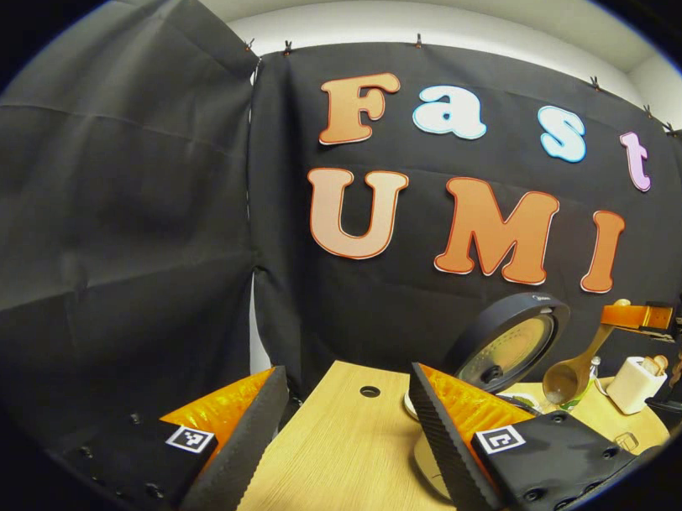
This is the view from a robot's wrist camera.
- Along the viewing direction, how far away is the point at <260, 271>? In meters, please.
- approximately 1.011 m
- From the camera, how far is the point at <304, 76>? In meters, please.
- approximately 0.838 m
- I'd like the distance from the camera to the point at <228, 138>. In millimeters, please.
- approximately 806 mm
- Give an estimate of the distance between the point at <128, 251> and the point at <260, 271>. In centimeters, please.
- approximately 57.3 cm
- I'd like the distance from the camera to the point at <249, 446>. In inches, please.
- approximately 3.1 in
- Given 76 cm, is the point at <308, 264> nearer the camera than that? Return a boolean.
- false
